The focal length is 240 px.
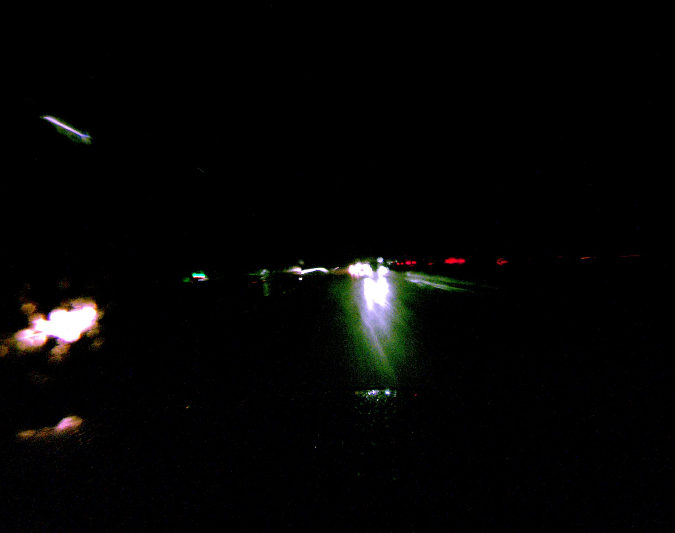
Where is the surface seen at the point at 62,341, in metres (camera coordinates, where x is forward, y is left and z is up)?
(2.99, 3.49, -0.92)

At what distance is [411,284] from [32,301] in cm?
1817

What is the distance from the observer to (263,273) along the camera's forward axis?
9.57m

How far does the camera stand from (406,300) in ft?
35.2

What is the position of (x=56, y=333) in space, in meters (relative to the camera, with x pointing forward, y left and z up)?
(2.98, 3.56, -0.81)

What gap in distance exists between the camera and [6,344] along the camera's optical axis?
121 inches

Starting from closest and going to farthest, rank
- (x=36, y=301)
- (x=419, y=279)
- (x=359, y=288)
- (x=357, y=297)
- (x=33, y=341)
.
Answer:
(x=36, y=301)
(x=33, y=341)
(x=357, y=297)
(x=359, y=288)
(x=419, y=279)

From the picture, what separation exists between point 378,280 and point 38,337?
22734 millimetres

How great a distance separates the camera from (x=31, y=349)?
3.03 m

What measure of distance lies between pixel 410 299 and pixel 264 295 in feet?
21.2

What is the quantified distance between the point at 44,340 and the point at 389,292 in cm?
1287

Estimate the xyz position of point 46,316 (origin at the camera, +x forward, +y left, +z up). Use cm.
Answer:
(296, 365, -59)

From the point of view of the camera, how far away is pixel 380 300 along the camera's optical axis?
10.9 meters

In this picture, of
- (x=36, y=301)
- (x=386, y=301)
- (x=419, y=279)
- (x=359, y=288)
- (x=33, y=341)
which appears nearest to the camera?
(x=36, y=301)

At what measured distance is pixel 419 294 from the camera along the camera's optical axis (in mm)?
12637

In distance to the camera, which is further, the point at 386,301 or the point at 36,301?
the point at 386,301

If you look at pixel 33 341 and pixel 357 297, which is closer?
pixel 33 341

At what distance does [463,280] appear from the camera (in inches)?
528

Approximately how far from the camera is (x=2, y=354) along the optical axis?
9.93 feet

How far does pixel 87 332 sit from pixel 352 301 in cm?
865

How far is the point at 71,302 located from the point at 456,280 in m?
15.4

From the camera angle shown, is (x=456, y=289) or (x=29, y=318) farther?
(x=456, y=289)

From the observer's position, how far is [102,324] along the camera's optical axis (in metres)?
3.19
